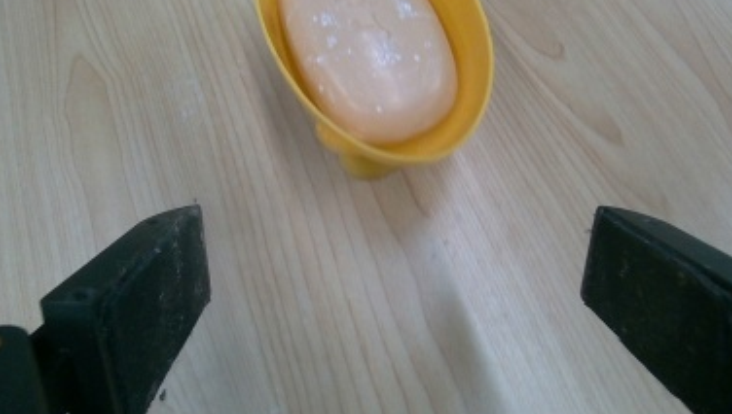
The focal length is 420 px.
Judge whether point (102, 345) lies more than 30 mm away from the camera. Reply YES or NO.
YES.
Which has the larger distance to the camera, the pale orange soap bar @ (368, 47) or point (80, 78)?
point (80, 78)
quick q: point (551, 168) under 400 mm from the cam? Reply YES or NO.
YES.
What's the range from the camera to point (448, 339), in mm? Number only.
168
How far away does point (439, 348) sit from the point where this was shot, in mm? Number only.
167
